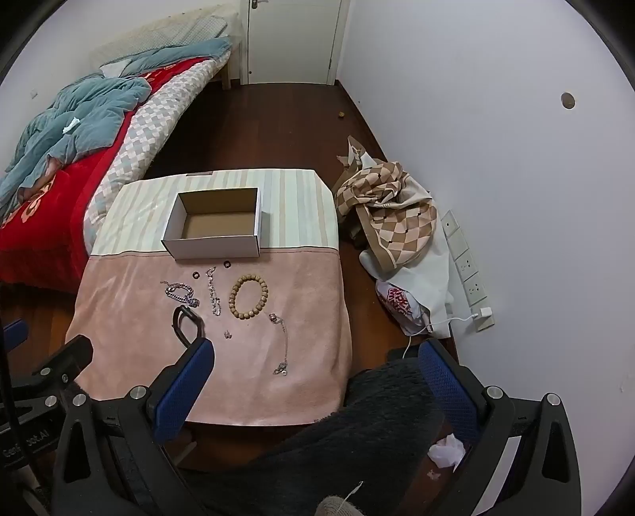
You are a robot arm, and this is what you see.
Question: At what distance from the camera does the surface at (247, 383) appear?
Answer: 350 mm.

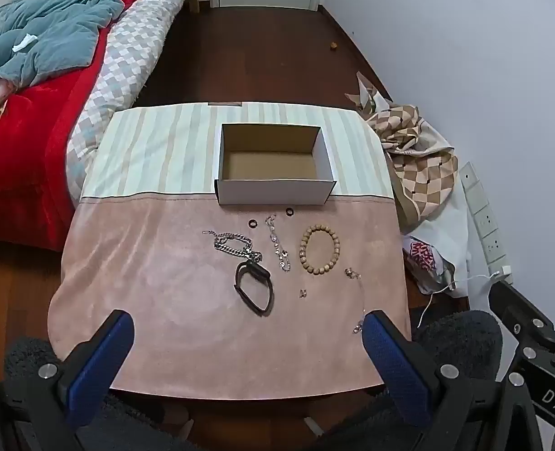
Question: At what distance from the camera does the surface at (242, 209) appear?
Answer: 449 mm.

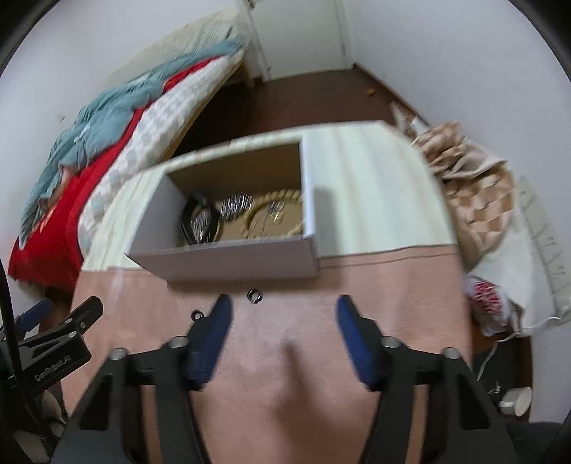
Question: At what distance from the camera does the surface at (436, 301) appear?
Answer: 159 mm.

